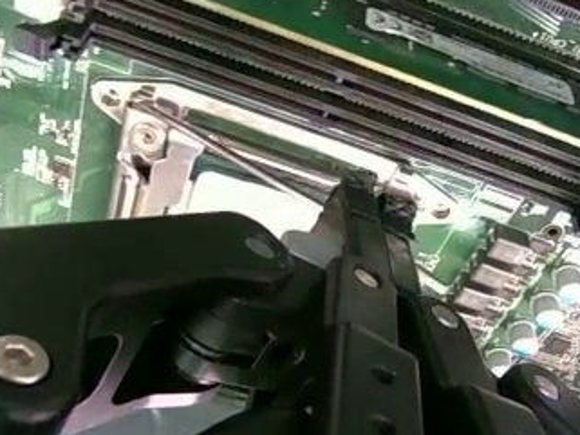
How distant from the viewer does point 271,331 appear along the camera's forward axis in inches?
4.27

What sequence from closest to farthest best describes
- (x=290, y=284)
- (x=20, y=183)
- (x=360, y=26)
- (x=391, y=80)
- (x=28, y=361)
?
(x=28, y=361), (x=290, y=284), (x=360, y=26), (x=391, y=80), (x=20, y=183)

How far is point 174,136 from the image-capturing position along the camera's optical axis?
189mm

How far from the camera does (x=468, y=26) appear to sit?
0.537 feet

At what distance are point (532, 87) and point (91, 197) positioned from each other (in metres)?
0.128

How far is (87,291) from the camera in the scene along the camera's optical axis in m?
0.085

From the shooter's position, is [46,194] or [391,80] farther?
[46,194]

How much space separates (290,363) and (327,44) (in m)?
0.063

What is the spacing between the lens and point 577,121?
14.8 cm

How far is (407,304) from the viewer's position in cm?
12.3

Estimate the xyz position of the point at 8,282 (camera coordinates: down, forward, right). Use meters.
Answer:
(0.007, 0.081, -0.032)

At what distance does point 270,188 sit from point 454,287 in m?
0.066

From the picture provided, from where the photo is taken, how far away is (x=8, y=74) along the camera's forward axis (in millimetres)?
192

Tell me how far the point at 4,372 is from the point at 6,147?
152 millimetres

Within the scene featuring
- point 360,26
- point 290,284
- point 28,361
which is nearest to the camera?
point 28,361

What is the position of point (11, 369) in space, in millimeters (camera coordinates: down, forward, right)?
(15, 70, -27)

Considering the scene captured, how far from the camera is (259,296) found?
10.8cm

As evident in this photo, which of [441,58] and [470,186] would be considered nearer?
[441,58]

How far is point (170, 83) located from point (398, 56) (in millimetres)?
66

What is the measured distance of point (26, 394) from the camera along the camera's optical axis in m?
0.068

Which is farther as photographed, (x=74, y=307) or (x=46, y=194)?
(x=46, y=194)

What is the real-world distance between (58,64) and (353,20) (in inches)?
3.22

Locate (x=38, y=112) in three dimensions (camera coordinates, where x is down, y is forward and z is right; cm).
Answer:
(-2.8, 19.8, -6.8)
